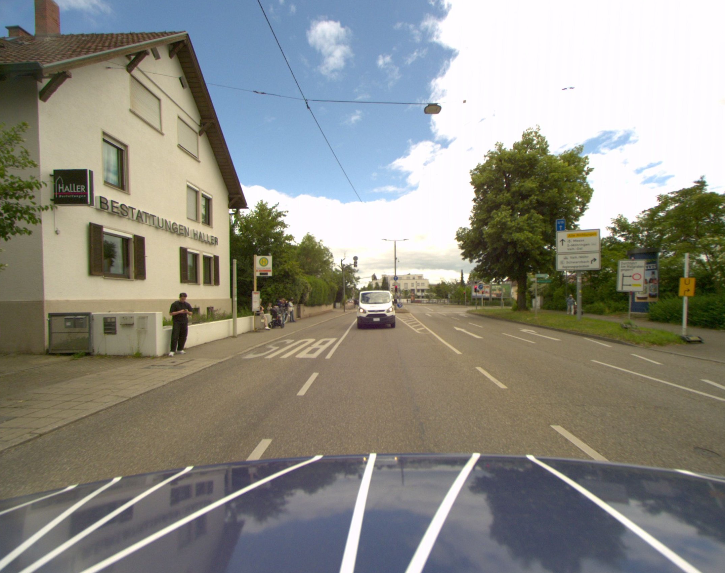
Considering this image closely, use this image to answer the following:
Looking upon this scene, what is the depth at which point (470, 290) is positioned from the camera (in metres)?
64.3

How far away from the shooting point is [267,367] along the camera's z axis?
7732 mm

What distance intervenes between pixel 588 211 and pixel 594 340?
14.3m

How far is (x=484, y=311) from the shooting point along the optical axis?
31423 millimetres

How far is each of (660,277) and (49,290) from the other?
30.4m

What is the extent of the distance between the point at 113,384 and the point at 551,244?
25.7 meters

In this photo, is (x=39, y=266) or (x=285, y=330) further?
(x=285, y=330)

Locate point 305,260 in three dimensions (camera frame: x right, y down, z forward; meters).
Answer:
(-5.73, -2.61, 31.48)

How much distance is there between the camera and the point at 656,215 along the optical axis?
22.1m

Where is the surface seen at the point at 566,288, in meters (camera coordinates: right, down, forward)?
(19.54, 0.23, 28.53)

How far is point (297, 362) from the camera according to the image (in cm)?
818

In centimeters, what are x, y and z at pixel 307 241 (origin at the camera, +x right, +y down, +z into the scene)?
(-598, -497, 3452)

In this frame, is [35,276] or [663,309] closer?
[35,276]

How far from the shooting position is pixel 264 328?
14.9 meters

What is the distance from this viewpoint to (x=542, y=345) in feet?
34.5

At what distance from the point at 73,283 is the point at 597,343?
17920 mm

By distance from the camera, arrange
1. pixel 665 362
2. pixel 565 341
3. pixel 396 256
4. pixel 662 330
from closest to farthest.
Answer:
pixel 665 362 < pixel 565 341 < pixel 662 330 < pixel 396 256

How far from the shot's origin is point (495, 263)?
25962 mm

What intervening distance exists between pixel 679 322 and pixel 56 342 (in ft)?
78.8

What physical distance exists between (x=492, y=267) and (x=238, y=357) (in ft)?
75.0

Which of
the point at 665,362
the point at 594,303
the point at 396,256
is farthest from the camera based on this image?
the point at 396,256

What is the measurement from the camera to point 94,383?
632 centimetres

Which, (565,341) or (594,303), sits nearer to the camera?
(565,341)
